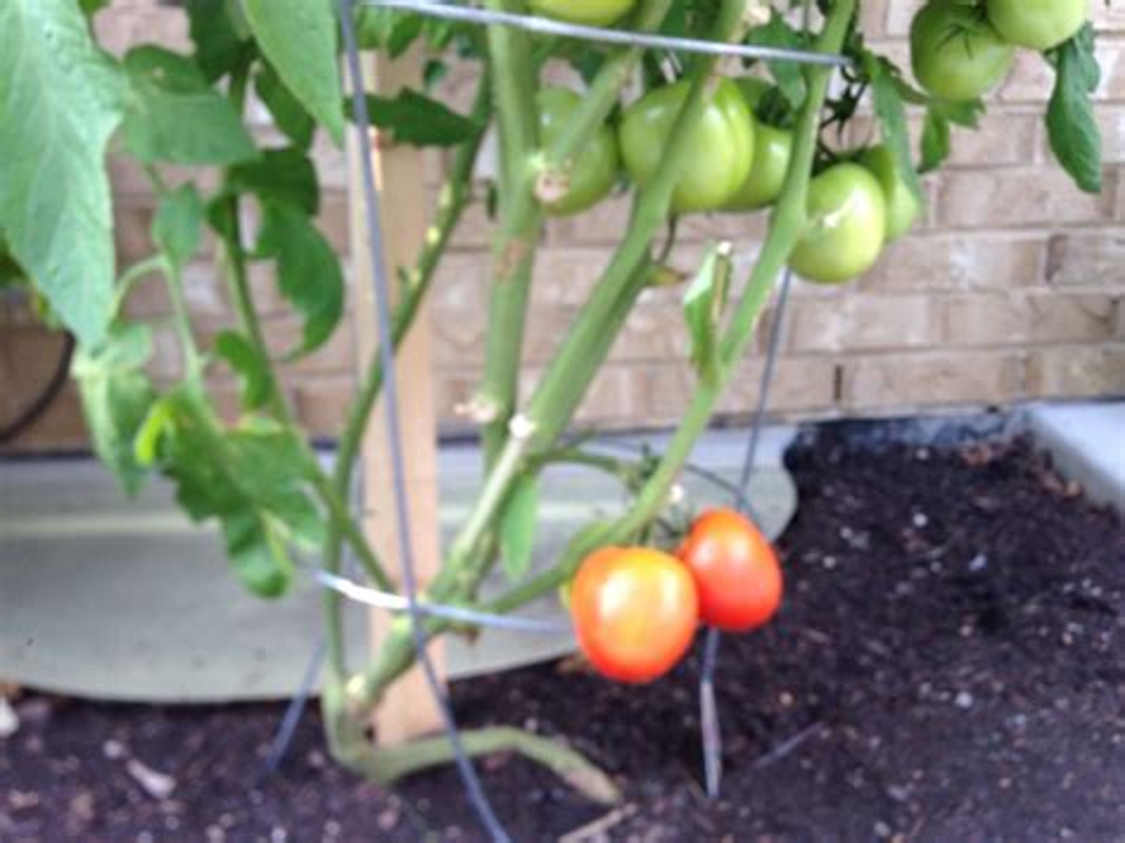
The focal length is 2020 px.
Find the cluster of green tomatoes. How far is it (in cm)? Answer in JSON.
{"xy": [739, 172], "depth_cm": 99.7}
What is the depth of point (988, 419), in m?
1.00
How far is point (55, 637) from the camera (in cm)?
154.9
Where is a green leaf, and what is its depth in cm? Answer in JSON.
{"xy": [243, 487], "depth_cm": 119.6}
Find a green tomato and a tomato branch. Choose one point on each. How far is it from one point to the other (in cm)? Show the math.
Green tomato: pixel (706, 146), depth ≈ 97.3 cm
Tomato branch: pixel (404, 324), depth ≈ 121.0 cm
Gap across the image ≈ 17.9 cm
Depth gap = 121.0 - 97.3 = 23.7 cm
Straight-line distance = sqrt(gap across the image^2 + depth gap^2) = sqrt(17.9^2 + 23.7^2) = 29.7 cm
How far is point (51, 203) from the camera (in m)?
0.80
